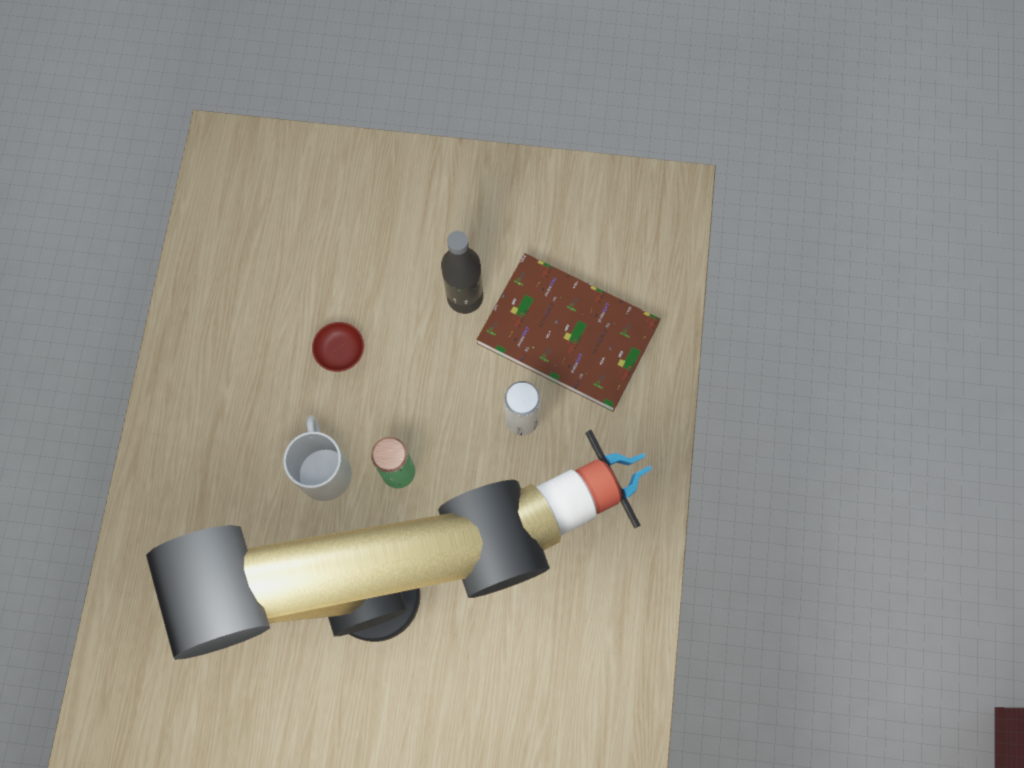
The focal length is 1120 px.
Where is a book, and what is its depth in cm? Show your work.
Pixel: (568, 331)
Endpoints: (500, 296), (636, 365)
Span in pixels = √((636 − 500)² + (365 − 296)²) = 153 px
Actual span ≈ 24.4 cm
Distance = focal length × actual span / span in pixels = 1120 × 24.4 / 153 = 178.6 cm
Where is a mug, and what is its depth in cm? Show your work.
Pixel: (317, 464)
Endpoints: (295, 439), (340, 494)
Span in pixels = √((340 − 295)² + (494 − 439)²) = 71 px
Actual span ≈ 10.7 cm
Distance = focal length × actual span / span in pixels = 1120 × 10.7 / 71 = 168.8 cm
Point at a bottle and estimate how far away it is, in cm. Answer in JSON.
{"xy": [462, 274], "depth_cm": 166.0}
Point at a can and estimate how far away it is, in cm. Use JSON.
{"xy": [522, 407], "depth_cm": 162.8}
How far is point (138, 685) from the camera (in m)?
1.66
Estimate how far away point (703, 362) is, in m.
2.51
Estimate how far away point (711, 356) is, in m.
2.52
